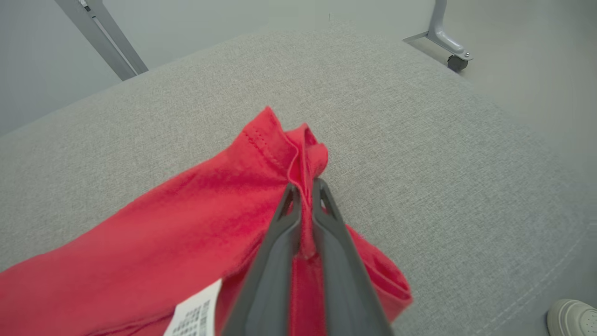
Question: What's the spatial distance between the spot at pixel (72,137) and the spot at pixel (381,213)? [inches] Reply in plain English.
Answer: Measured point to point, the spot at pixel (72,137) and the spot at pixel (381,213) are 14 in apart.

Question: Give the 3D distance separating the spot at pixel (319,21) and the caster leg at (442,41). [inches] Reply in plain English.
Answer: Measured in 3D, the distance from the spot at pixel (319,21) to the caster leg at (442,41) is 28 in.

